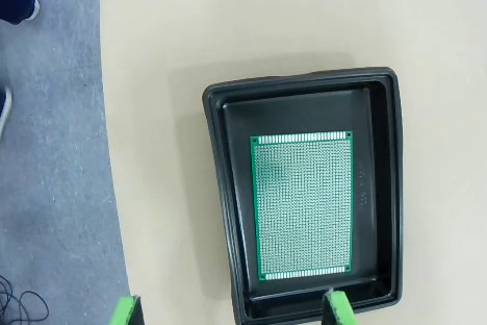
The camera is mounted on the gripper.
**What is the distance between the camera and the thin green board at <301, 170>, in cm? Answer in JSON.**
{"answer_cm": 28.4}

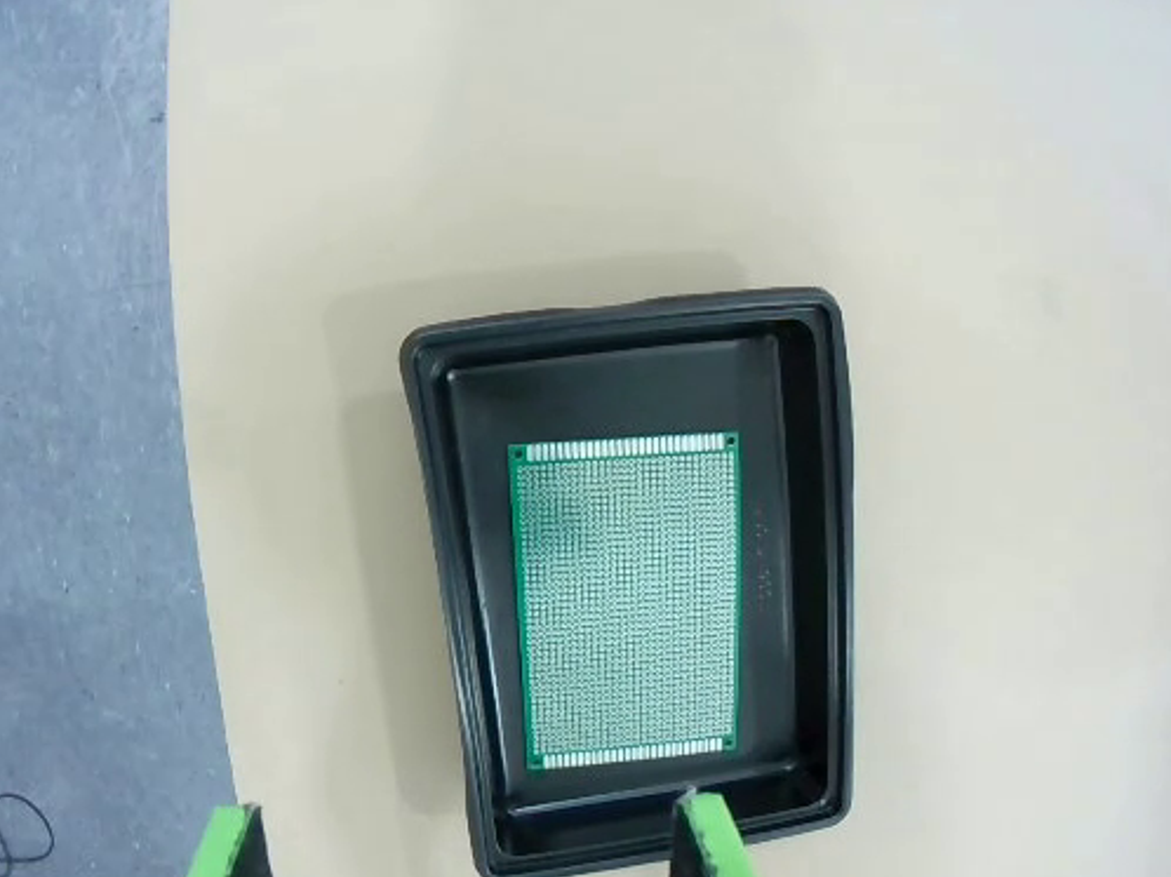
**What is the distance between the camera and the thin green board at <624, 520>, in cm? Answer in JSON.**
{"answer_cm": 28.4}

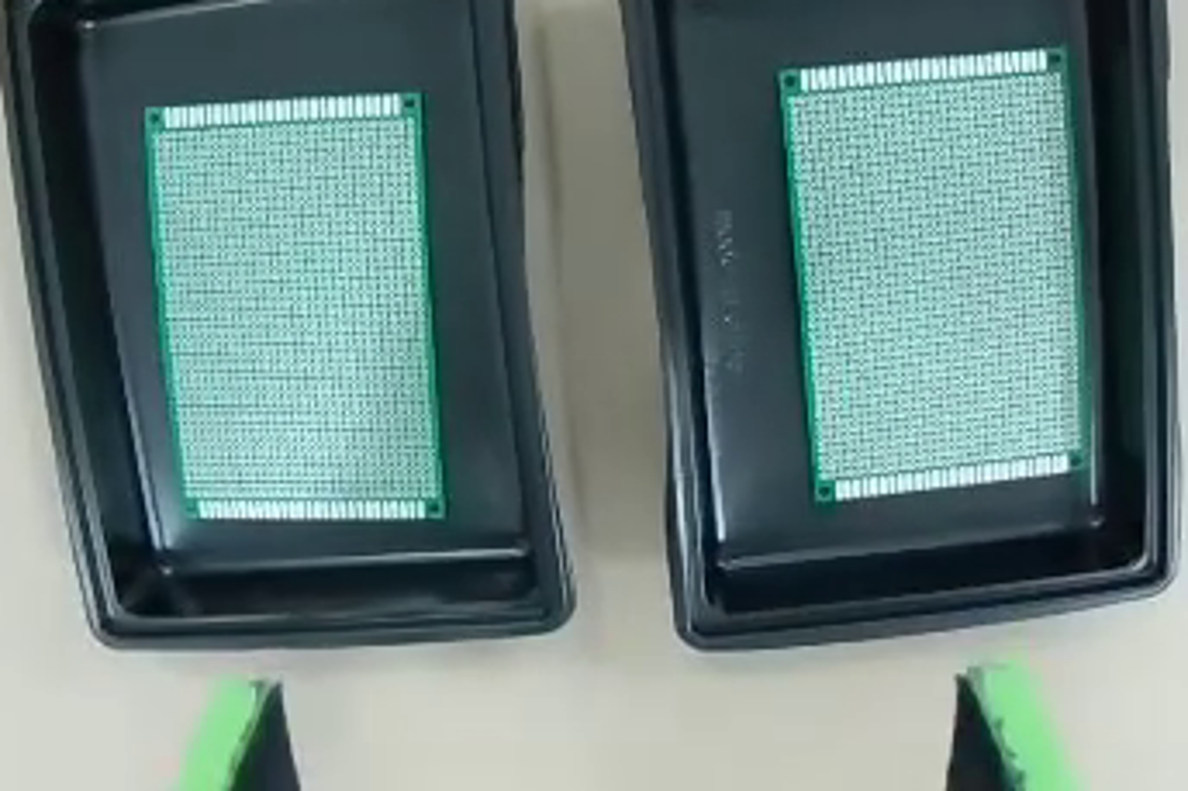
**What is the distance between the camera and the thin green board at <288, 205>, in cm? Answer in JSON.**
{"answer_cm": 33.1}

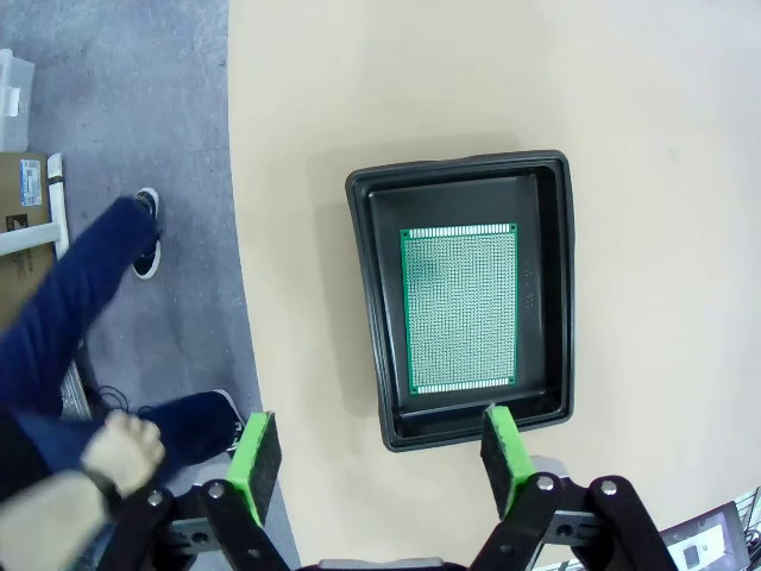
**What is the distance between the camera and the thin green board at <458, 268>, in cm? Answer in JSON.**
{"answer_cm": 28.4}

